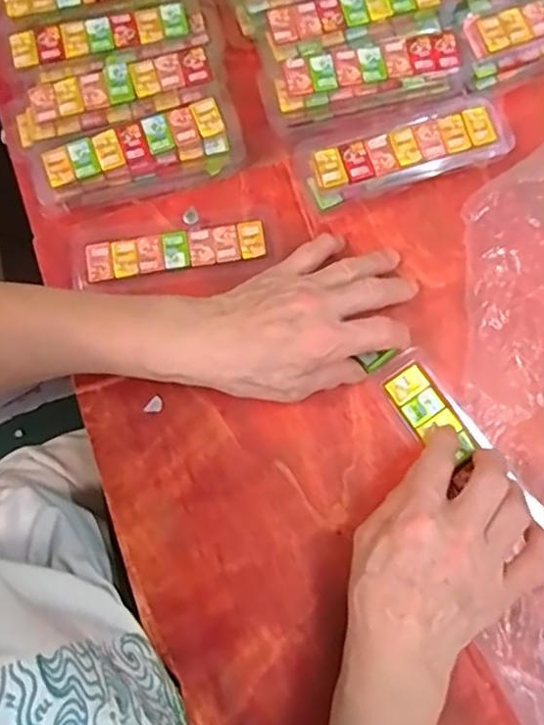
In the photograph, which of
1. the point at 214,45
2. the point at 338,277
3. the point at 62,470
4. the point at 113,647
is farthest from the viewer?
the point at 62,470

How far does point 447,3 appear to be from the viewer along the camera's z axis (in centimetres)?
44.9

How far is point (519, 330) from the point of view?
0.44 m

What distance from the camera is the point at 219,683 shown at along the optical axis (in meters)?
0.41

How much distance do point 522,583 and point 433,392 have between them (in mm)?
123

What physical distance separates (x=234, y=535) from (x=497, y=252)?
258 millimetres

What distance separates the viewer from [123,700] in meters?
0.30

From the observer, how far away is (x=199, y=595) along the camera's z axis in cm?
41.1

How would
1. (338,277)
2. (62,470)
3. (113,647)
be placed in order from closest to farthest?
1. (113,647)
2. (338,277)
3. (62,470)

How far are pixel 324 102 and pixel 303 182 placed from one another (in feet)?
0.18

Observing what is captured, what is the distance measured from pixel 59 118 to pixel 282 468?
275 millimetres

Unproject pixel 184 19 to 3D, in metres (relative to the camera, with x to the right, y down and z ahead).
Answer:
(-0.061, -0.238, 0.446)

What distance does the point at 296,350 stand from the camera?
0.38 meters

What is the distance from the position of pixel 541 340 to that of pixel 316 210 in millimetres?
176

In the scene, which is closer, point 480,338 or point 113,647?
point 113,647

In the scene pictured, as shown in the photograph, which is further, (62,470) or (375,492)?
(62,470)

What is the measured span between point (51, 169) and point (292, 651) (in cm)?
34.1

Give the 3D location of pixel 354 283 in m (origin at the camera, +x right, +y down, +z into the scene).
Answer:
(0.051, -0.050, 0.406)

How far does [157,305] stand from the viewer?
15.28 inches

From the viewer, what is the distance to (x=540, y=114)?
46.6 cm

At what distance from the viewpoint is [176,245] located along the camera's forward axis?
44.2 cm

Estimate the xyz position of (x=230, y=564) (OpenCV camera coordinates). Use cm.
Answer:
(-2.6, 12.6, 41.6)

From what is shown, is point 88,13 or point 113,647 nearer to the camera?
point 113,647
